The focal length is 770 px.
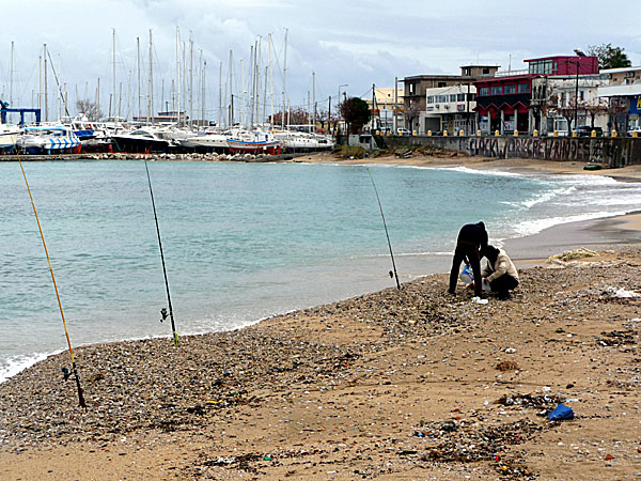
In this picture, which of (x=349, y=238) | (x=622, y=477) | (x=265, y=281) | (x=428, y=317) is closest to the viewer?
(x=622, y=477)

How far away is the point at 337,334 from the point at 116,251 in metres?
14.3

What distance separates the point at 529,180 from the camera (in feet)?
185

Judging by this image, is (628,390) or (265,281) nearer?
(628,390)

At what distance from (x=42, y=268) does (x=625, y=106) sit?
60136 mm

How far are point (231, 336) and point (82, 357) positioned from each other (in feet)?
6.70

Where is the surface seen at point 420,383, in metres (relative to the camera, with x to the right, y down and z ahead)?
(1.04, 1.49, 8.04)

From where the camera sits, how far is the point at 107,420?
296 inches

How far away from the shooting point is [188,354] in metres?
9.86

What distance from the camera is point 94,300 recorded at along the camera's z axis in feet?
51.0

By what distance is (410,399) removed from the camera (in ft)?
24.4

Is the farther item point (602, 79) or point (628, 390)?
point (602, 79)

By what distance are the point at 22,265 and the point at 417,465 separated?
56.9 feet

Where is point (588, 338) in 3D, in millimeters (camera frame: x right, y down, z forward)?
(3165, 1156, 9109)

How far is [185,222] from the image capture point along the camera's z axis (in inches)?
1291

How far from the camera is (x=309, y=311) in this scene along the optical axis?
1271 cm

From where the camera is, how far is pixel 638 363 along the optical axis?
305 inches

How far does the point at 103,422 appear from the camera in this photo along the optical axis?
746 cm

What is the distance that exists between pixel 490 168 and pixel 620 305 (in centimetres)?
6343

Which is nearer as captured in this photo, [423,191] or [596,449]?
[596,449]

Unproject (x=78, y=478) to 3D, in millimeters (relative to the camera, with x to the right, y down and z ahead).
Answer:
(-1913, 1880, 6090)

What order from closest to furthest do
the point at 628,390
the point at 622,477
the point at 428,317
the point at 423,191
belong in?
1. the point at 622,477
2. the point at 628,390
3. the point at 428,317
4. the point at 423,191

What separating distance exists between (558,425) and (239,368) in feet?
13.7
